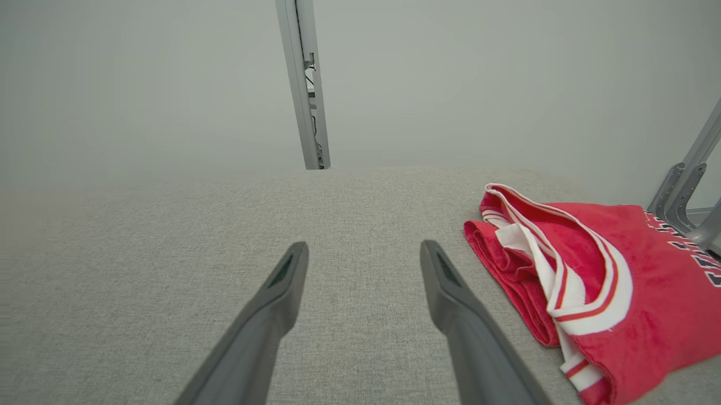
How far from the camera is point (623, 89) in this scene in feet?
2.050

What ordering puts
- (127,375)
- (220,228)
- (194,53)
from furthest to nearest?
(194,53), (220,228), (127,375)

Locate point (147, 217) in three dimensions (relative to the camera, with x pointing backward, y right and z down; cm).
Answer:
(-31.7, -24.5, -0.7)

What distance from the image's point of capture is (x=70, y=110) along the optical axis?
0.625 m

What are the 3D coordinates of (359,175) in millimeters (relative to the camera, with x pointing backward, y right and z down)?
(-410, -1, -72)

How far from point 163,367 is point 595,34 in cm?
88.9

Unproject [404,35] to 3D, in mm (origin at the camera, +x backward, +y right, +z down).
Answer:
(-575, 92, -394)

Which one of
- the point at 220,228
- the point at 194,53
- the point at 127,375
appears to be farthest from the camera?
the point at 194,53

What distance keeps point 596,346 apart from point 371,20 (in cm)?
64.4

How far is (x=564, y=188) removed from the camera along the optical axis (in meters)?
0.366

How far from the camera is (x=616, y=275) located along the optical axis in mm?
190

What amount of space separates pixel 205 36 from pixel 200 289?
587 mm

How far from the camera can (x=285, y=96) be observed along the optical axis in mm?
633

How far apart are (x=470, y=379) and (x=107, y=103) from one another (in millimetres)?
887

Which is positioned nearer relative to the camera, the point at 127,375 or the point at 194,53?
the point at 127,375

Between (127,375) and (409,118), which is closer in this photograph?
(127,375)

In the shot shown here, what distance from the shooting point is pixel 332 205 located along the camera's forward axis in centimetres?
32.5

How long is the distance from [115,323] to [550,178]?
0.515 meters

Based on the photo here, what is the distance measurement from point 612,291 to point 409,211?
7.12 inches

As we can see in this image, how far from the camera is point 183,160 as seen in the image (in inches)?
27.81

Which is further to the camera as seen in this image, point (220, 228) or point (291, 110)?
point (291, 110)

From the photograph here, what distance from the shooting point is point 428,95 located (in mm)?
643

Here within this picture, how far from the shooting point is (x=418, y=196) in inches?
13.33
